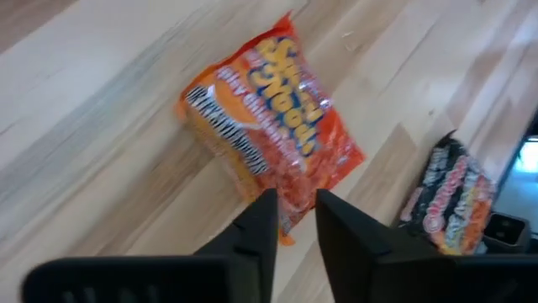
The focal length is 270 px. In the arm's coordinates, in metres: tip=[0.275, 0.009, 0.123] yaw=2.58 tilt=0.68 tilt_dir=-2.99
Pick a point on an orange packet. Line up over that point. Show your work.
Orange packet: at (265, 126)
Where the gripper would land: (205, 188)
Gap right in the image: about 0.024 m
Gap up in the image: about 0.044 m
Image right, in the arm's axes = (cos(yaw), sin(yaw)) = (cos(2.58), sin(2.58)) = (-0.846, 0.533)
Image up, in the arm's axes = (-sin(yaw), cos(yaw)) = (-0.533, -0.846)
Move = gap right * image right + gap up * image up = 0.024 * (-0.846, 0.533) + 0.044 * (-0.533, -0.846) = (-0.044, -0.024) m
New position = tip + move = (0.275, 0.009) + (-0.044, -0.024) = (0.231, -0.015) m
Distance to move = sqrt((-0.044)^2 + (-0.024)^2) = 0.050 m
Lined up before moving (within 0.02 m)? 0.050 >= 0.02, so no
